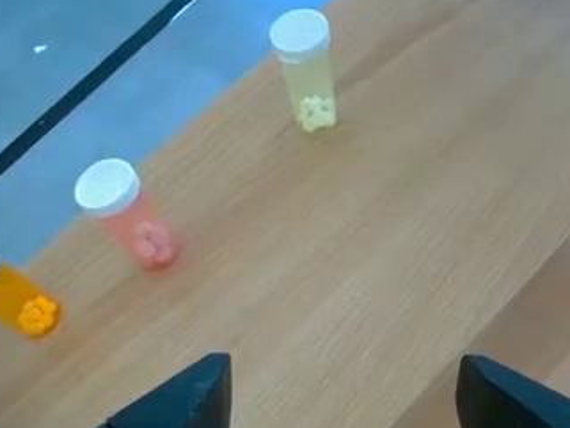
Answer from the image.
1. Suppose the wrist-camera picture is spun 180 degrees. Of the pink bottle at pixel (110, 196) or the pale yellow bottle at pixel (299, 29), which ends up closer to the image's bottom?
the pale yellow bottle
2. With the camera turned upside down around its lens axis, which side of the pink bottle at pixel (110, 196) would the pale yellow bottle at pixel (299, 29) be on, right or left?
left
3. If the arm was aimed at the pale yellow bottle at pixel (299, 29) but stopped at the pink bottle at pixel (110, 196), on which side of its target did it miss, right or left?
left
